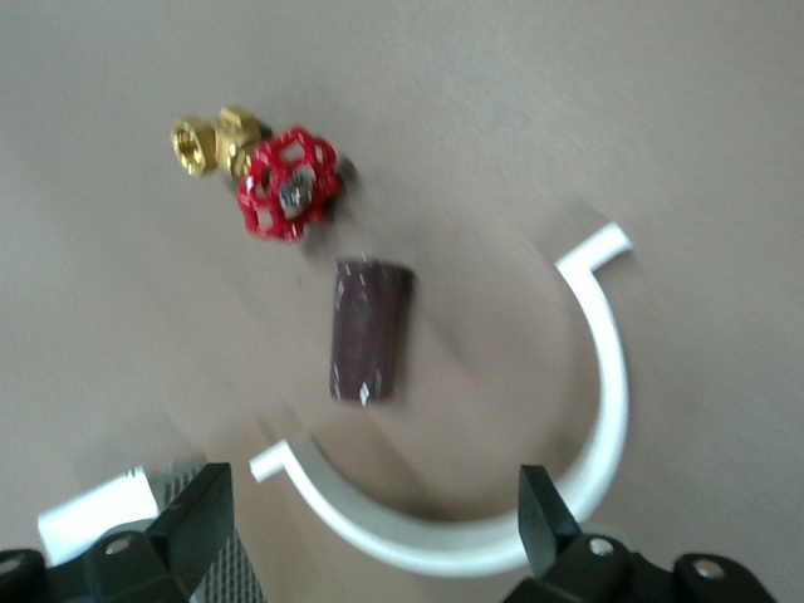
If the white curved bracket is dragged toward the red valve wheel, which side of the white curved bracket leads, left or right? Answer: left
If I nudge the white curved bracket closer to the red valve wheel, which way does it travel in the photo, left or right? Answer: left
